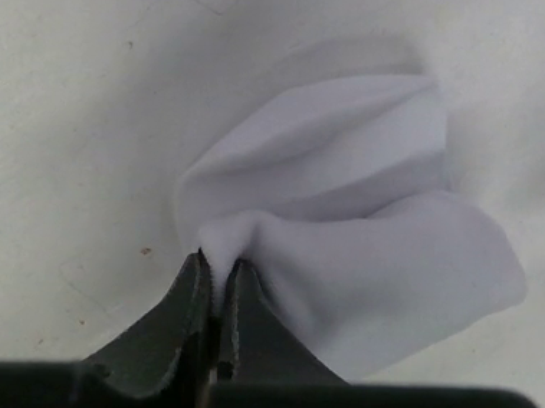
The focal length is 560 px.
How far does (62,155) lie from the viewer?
0.458 feet

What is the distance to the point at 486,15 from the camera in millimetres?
168

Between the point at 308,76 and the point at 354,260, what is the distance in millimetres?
52

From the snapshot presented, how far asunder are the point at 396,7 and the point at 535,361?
0.163m

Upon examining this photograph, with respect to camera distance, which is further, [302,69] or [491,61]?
[491,61]

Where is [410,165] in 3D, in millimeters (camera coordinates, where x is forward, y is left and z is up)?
(166, -40, 11)

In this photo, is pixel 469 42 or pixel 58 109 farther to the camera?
pixel 469 42

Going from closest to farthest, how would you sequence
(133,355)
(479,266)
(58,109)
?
(133,355), (58,109), (479,266)

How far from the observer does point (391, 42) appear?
6.32 inches

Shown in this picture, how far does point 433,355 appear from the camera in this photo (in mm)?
214

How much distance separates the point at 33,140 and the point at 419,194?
107 millimetres

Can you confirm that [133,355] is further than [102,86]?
No

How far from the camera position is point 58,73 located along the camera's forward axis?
0.434 feet

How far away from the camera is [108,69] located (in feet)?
0.446

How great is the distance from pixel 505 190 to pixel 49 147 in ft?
0.487

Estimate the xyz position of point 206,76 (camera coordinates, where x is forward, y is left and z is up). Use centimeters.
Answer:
(14.5, 1.7, 3.3)

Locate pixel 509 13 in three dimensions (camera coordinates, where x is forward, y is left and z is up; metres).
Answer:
(0.171, -0.071, 0.057)

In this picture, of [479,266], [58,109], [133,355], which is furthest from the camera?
[479,266]

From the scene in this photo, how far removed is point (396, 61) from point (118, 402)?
142mm

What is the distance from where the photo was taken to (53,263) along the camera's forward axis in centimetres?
14.9

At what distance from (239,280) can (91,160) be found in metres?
0.053

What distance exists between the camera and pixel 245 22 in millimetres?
144

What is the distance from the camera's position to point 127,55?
0.136 metres
